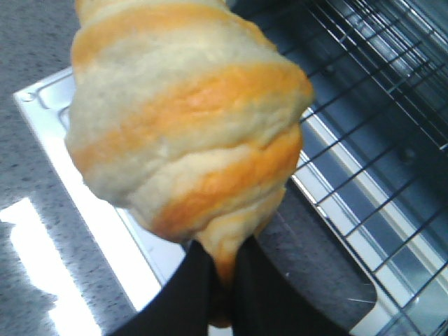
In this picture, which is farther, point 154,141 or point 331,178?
point 331,178

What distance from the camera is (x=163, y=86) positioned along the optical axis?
0.346 ft

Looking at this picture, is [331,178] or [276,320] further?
[331,178]

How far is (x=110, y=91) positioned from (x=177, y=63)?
0.023 meters

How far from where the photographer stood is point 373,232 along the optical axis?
0.240m

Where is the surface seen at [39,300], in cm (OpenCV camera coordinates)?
(-12.0, 9.0, 22.2)

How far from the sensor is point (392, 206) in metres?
0.249

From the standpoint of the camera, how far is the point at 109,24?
0.380 feet

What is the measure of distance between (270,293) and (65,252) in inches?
7.96

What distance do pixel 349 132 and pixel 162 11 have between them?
0.643ft

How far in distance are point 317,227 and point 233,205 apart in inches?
6.83

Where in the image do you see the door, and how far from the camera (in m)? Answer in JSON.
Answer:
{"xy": [106, 231], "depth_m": 0.214}

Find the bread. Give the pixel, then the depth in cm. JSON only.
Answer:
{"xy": [189, 118], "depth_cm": 10.4}

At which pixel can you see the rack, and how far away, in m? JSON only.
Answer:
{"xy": [378, 91], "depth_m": 0.295}

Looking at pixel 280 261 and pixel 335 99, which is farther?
pixel 335 99

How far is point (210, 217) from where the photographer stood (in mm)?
108

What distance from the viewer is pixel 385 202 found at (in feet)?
0.822

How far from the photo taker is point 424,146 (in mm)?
278

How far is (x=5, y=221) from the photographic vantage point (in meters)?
0.237

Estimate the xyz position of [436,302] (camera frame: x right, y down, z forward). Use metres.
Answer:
(0.140, 0.095, 0.230)
